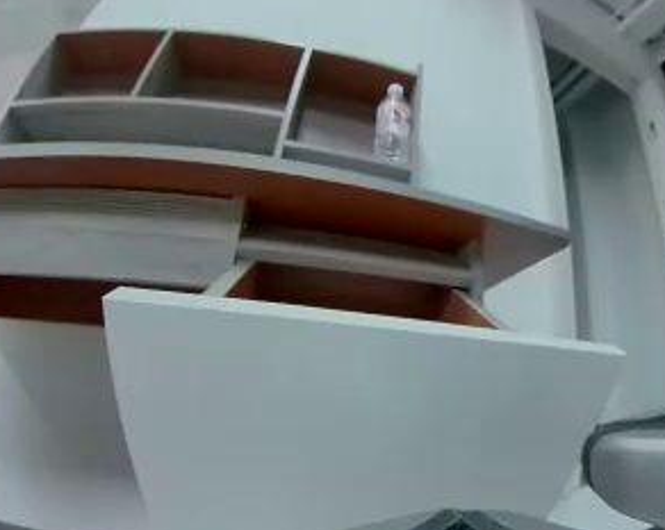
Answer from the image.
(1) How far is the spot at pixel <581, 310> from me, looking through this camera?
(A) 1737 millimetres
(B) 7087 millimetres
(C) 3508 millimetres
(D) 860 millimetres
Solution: (A)
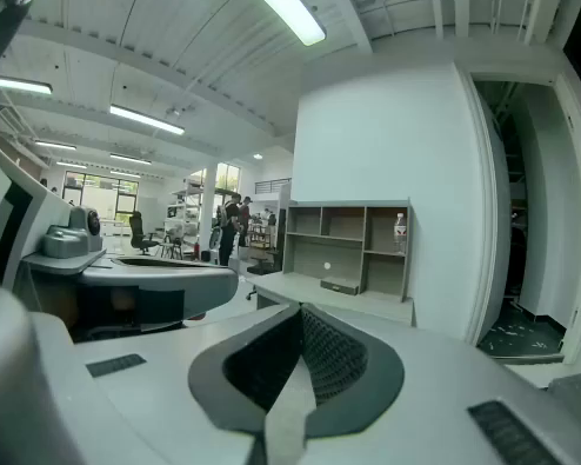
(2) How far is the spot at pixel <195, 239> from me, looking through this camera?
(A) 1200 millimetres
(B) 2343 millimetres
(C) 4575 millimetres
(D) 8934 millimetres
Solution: (C)
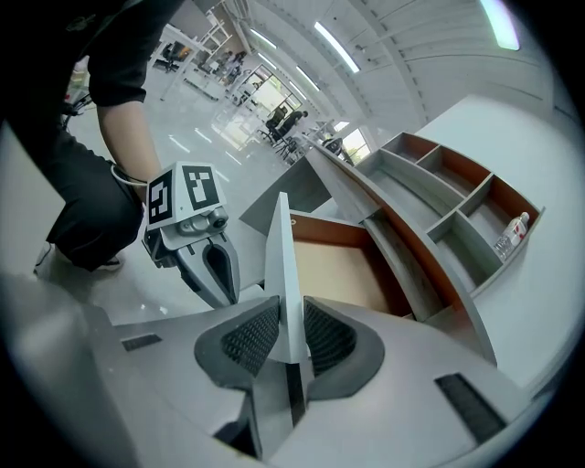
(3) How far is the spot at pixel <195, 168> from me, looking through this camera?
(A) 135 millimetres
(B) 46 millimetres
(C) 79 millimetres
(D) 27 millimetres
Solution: (A)
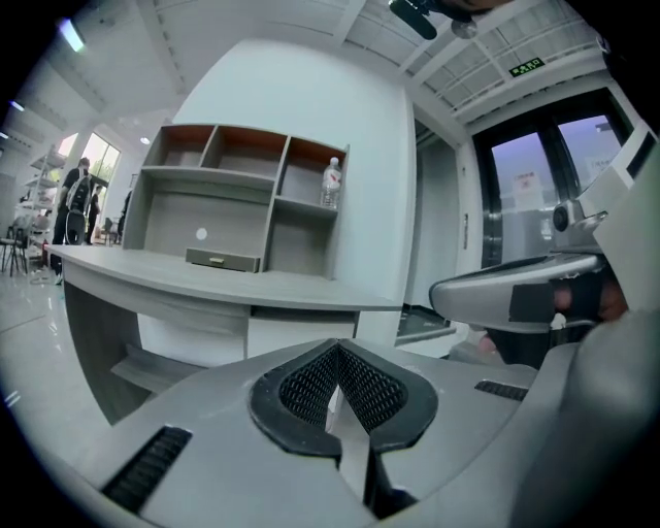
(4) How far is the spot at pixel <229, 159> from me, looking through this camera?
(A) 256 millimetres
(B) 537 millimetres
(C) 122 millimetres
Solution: (B)
